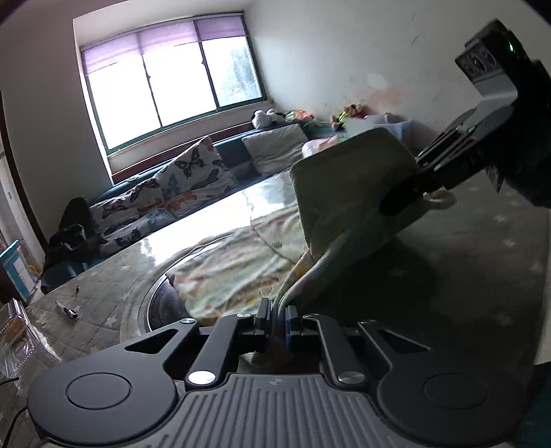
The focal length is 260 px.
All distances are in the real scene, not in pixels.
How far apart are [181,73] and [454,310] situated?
314.9 cm

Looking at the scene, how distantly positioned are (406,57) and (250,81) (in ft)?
6.691

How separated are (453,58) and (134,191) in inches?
96.62

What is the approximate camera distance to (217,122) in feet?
8.617

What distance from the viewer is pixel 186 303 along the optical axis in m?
0.308

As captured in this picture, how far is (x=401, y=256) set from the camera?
28.8cm

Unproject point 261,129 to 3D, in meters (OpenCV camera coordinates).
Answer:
(-0.149, -1.053, 2.233)

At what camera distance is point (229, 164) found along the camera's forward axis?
6.850 feet

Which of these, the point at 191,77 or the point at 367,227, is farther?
the point at 191,77

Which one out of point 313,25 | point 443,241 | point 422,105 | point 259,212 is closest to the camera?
point 443,241

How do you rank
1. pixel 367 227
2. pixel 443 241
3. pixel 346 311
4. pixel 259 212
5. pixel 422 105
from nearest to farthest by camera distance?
pixel 367 227 → pixel 346 311 → pixel 443 241 → pixel 259 212 → pixel 422 105

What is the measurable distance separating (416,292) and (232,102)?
3.133 meters

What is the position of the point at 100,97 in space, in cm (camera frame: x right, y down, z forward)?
(-188.8, -153.5, 190.4)

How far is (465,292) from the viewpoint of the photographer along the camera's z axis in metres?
0.208

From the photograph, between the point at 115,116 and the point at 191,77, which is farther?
the point at 191,77

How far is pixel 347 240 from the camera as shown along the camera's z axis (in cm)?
18.9

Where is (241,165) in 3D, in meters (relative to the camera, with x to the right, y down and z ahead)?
(-0.313, -0.656, 2.130)

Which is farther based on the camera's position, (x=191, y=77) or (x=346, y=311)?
(x=191, y=77)

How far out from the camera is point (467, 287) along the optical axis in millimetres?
213

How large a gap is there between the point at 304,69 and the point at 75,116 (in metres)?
2.200

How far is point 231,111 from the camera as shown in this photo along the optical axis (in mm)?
2663

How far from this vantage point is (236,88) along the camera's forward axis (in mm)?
2704

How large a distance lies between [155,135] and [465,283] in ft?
9.203
